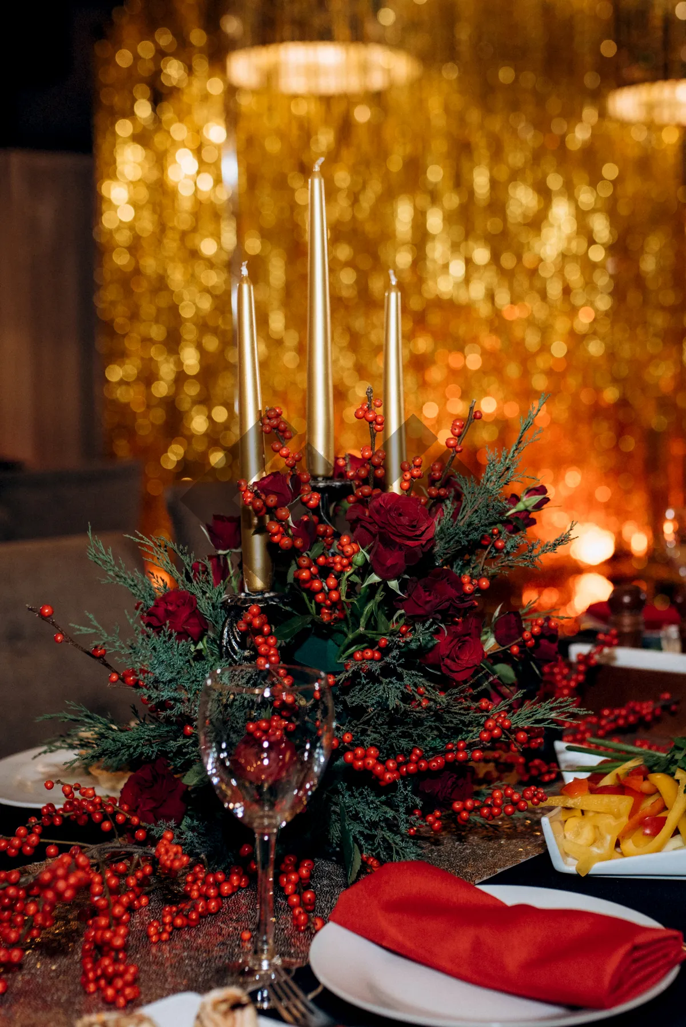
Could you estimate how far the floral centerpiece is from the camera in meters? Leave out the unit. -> 1.22
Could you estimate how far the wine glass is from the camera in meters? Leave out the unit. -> 1.04
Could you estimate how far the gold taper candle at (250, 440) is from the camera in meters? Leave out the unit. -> 1.21
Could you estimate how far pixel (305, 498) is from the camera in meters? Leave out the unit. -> 1.20
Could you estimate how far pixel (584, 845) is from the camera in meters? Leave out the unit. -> 1.20
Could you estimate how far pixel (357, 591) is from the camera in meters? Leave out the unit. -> 1.23
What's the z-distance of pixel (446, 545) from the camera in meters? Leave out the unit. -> 1.27
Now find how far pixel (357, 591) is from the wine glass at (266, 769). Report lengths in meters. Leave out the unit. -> 0.22
